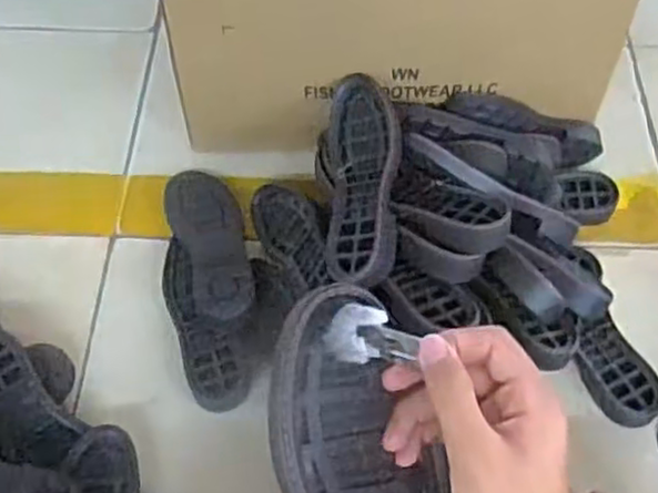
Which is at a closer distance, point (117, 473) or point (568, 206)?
point (117, 473)

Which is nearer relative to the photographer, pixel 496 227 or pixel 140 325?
pixel 496 227

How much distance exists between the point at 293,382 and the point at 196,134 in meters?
0.749

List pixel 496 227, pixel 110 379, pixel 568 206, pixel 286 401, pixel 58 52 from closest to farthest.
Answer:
pixel 286 401 → pixel 496 227 → pixel 110 379 → pixel 568 206 → pixel 58 52

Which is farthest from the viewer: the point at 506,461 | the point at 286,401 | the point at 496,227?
the point at 496,227

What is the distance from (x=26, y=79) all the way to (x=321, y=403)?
102.1 cm

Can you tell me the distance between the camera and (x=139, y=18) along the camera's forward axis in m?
1.271

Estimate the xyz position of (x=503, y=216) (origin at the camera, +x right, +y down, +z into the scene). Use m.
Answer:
(0.195, -0.035, 0.848)

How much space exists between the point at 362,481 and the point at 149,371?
1.998ft

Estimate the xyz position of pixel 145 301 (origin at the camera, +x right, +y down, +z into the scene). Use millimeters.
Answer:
(-238, 70, 1026)

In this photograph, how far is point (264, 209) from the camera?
3.530 ft

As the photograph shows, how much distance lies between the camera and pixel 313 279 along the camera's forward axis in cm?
95.7

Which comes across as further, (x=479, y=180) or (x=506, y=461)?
(x=479, y=180)

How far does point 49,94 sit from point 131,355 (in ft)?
1.579

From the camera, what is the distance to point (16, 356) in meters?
0.933

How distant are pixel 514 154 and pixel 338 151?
0.235 meters

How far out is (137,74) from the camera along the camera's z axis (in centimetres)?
121.9

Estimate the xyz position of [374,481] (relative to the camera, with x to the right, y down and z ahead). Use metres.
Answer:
(0.025, 0.126, 0.426)

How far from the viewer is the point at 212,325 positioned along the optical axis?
0.983 m

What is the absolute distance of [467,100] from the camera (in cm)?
99.9

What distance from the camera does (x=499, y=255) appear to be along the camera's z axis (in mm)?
865

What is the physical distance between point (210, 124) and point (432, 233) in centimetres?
38.0

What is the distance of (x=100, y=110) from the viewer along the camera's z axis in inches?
47.03
